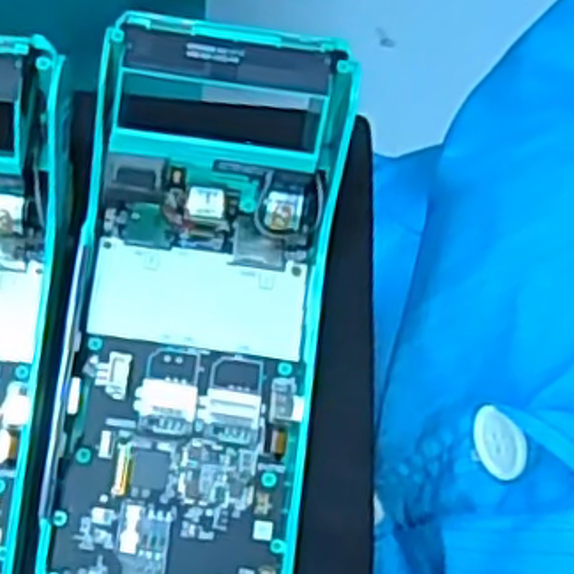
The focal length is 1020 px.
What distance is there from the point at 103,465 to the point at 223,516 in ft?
0.13

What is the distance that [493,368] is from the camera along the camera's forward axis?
0.30m

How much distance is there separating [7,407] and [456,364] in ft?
0.45

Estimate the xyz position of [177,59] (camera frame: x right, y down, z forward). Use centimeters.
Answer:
(-3.2, -6.6, 29.2)

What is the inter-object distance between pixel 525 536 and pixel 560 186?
0.09m

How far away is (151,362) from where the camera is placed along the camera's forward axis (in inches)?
12.35

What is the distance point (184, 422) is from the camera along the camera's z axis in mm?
310

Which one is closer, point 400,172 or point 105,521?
point 105,521

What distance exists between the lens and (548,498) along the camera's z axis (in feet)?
0.82

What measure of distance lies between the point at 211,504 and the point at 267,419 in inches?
1.24

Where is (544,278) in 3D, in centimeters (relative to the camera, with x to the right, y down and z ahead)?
(6.9, -0.2, 28.0)

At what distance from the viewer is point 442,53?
3.970ft

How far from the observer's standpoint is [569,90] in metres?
0.28

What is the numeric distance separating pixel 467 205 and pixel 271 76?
2.78 inches

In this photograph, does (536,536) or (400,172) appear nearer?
(536,536)

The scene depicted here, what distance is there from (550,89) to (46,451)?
17.8 centimetres

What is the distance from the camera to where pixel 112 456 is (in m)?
0.30

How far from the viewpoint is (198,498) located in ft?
0.99

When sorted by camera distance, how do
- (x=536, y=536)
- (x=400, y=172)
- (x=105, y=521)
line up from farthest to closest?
(x=400, y=172) → (x=105, y=521) → (x=536, y=536)

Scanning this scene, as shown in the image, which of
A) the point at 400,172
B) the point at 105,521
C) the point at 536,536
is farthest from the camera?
the point at 400,172

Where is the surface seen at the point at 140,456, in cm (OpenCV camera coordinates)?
(-4.4, 5.1, 30.5)

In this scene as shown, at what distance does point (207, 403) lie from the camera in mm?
313
